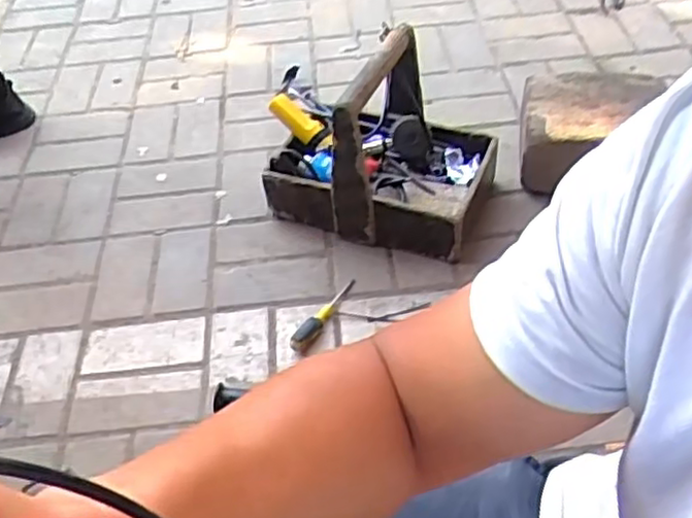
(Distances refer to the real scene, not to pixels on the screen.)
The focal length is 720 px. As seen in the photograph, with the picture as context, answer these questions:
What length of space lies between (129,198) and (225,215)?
190 millimetres

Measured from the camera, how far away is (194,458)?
282 mm

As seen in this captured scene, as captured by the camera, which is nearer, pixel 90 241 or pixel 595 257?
pixel 595 257

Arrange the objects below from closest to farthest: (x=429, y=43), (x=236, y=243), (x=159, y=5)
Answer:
(x=236, y=243) → (x=429, y=43) → (x=159, y=5)

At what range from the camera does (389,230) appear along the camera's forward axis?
1.173m

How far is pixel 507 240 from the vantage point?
3.955ft

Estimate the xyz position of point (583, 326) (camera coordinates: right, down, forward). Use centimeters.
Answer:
(10.2, 2.9, 31.2)

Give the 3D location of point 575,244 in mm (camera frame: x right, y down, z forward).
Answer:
(98, -6, 308)

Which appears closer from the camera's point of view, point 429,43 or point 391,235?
point 391,235

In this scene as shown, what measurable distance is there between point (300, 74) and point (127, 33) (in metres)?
0.521

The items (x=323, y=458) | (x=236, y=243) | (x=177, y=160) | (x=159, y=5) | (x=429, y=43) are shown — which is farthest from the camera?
(x=159, y=5)

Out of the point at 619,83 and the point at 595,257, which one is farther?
the point at 619,83

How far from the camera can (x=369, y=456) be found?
36.3 cm

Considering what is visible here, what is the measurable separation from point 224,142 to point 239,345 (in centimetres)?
51.4

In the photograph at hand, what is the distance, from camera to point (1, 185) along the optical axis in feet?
4.512

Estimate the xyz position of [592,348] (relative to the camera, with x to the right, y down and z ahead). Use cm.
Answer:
(10.7, 3.9, 31.4)

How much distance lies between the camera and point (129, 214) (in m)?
1.319

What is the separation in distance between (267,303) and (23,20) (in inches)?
47.61

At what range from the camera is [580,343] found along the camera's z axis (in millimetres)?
315

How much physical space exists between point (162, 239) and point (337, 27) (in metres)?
0.815

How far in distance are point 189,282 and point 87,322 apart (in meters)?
0.171

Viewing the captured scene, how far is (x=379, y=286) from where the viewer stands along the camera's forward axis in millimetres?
1156

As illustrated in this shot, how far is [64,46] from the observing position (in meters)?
1.737
